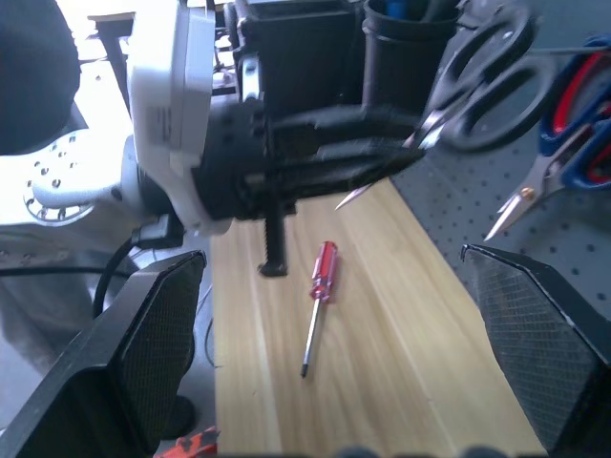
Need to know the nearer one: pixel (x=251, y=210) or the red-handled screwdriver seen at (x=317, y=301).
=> Pixel (x=251, y=210)
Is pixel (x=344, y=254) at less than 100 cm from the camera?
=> Yes
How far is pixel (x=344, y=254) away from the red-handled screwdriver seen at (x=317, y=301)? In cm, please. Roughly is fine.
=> ~10 cm
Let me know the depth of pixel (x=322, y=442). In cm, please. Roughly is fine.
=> ~33 cm
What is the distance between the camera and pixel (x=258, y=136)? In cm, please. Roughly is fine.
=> ~18 cm
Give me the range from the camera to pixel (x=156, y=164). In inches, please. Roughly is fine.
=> ~6 in
